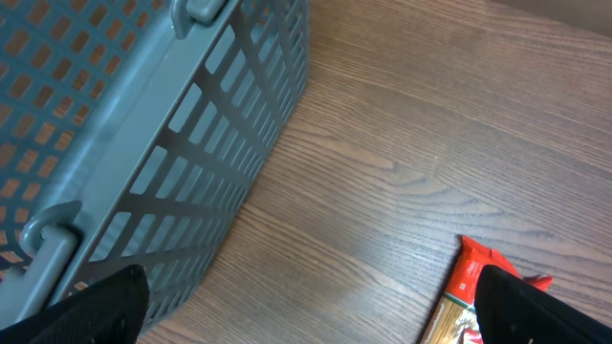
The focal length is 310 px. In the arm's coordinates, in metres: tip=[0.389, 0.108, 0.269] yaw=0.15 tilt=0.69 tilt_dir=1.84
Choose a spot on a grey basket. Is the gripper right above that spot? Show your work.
Grey basket: pixel (151, 85)
Where the gripper would land: (328, 255)
Error right in the picture ≈ -0.060 m
Error up in the picture ≈ 0.070 m
Picture right, in the arm's axes = (cos(yaw), sin(yaw)) = (cos(0.15), sin(0.15)) = (0.989, 0.149)
Picture up, in the arm's axes = (-sin(yaw), cos(yaw)) = (-0.149, 0.989)
Move = error right × picture right + error up × picture up = -0.060 × (0.989, 0.149) + 0.070 × (-0.149, 0.989) = (-0.070, 0.060) m
Goal = tip + move = (0.389, 0.108) + (-0.070, 0.060) = (0.319, 0.168) m
Length of the move = √((-0.070)² + 0.060²) = 0.092 m
Lined up (within 0.02 m)? 0.092 ≥ 0.02, so no
